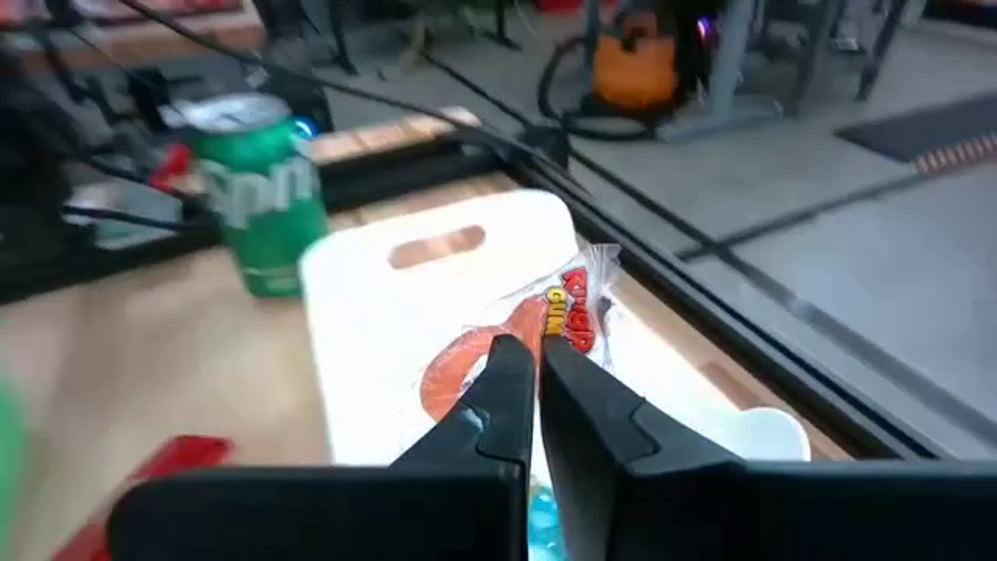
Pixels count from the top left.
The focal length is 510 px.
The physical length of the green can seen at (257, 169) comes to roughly 5.0 inches.
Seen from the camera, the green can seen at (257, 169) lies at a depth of 11.1 inches.
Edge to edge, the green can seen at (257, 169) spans 2.4 inches.
